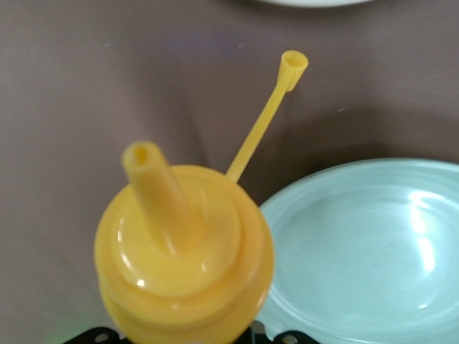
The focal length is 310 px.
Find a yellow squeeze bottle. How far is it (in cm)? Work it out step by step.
Position in the image: (184, 248)
Edges: (95, 262), (272, 247)
Size in the image = sqrt((272 - 95)^2 + (262 - 247)^2) = 178 px
Real size ≈ 4.8 cm
Depth = focal length * real size / size in the image = 310 * 4.8 / 178 = 8.4 cm
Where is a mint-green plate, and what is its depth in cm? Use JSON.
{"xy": [380, 239], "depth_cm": 21.2}
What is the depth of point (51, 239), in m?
0.300
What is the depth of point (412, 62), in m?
0.154
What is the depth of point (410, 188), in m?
0.185
